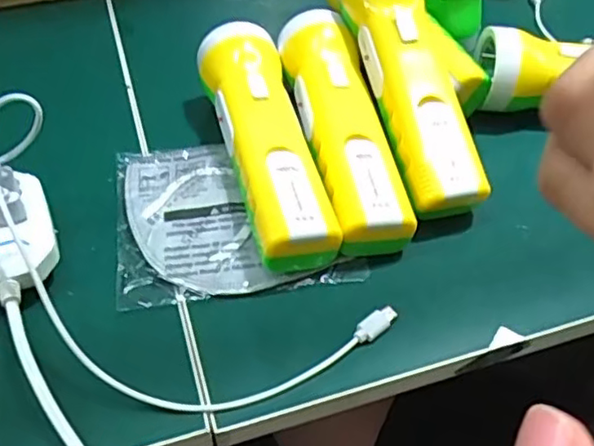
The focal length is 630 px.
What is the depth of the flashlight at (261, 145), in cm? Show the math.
Edge pixels: (227, 23), (310, 269)
True size ≈ 15.1 cm
Size in the image = sqrt((310 - 227)^2 + (269 - 23)^2) = 260 px
Distance from the camera = focal length * true size / size in the image = 630 * 15.1 / 260 = 36.6 cm
